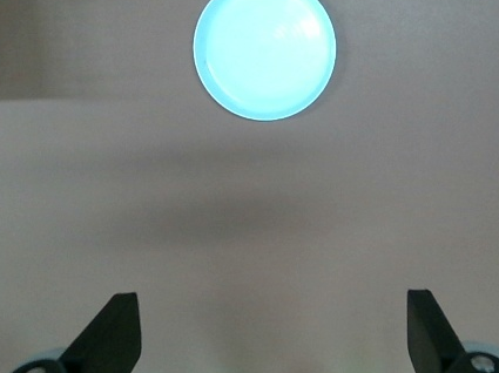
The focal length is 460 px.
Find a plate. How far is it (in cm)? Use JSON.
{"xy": [265, 48], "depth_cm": 60.3}
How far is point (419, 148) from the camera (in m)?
0.62
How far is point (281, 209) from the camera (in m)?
0.64
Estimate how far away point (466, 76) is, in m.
0.60
